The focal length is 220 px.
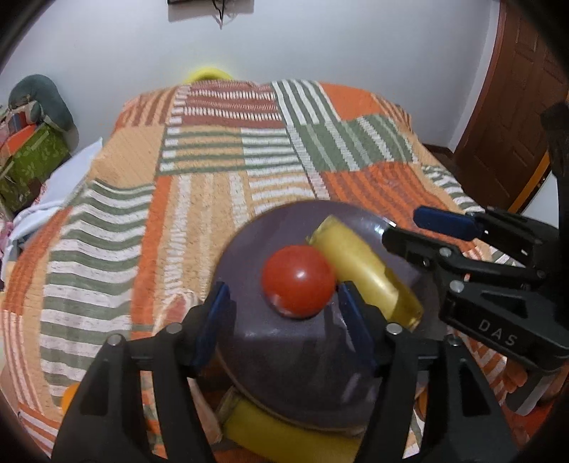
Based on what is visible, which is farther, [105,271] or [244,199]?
[244,199]

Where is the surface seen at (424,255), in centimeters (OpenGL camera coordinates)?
(7.4, -1.4, -10.0)

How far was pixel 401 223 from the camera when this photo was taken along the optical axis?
22.3 centimetres

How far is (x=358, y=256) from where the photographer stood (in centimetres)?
14.8

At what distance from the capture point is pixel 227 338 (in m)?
0.121

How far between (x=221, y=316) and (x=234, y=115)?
13.30 inches

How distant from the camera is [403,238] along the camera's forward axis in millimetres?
118

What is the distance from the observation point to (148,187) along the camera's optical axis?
0.738 feet

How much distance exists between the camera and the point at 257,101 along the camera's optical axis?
0.368 metres

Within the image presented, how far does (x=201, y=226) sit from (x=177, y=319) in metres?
0.109

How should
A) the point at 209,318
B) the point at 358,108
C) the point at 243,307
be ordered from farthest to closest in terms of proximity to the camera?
the point at 358,108
the point at 243,307
the point at 209,318

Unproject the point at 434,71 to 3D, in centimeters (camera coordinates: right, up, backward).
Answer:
(106.5, 113.7, -97.2)

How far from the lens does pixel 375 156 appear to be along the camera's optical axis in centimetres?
30.4

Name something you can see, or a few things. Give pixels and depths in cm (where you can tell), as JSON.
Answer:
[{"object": "dark plate", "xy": [285, 374], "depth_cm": 11.7}, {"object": "corn cob", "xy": [366, 276], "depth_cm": 14.1}, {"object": "striped bedspread", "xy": [213, 178], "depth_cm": 25.7}, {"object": "banana", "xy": [285, 438]}, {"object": "tomato", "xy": [298, 281], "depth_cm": 12.6}]

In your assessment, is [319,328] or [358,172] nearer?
[319,328]

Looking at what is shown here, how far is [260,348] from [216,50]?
47.04 inches

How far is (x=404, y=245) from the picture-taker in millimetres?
119

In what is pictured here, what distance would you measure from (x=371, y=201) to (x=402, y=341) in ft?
0.704
